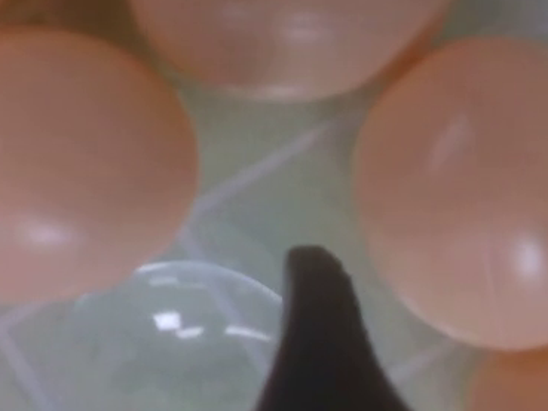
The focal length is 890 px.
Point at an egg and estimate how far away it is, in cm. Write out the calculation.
Location: (496, 190)
Edges: (498, 37), (498, 349)
Apparent span = 349 - 37 = 312 px
Actual span ≈ 5.3 cm
Depth = focal length · actual span / apparent span = 890 · 5.3 / 312 = 15.1 cm
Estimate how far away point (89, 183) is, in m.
0.139
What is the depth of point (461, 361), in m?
0.180
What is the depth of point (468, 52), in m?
0.151
